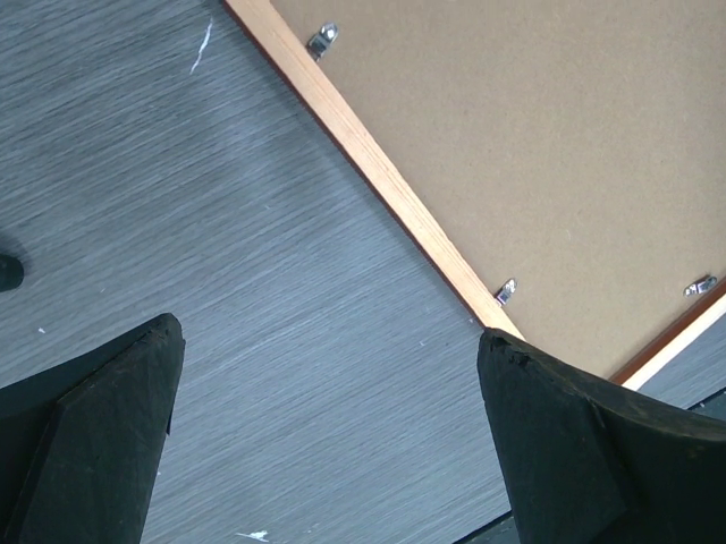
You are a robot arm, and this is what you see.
In the pointing direction, the distance still to close between the jaws and the small metal clip at (319,42) is 0.15 m.
